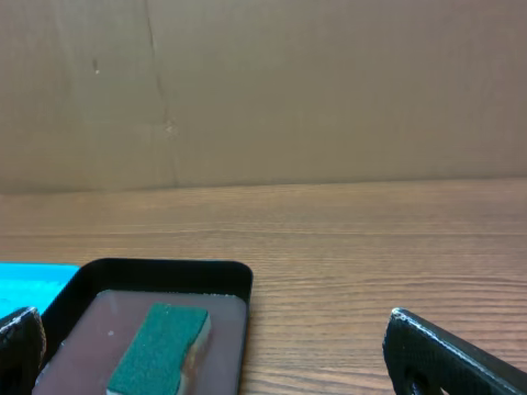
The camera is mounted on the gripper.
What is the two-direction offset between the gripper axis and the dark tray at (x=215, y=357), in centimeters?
0.2 right and 18.1 down

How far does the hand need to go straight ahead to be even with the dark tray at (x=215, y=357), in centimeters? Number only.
14.7

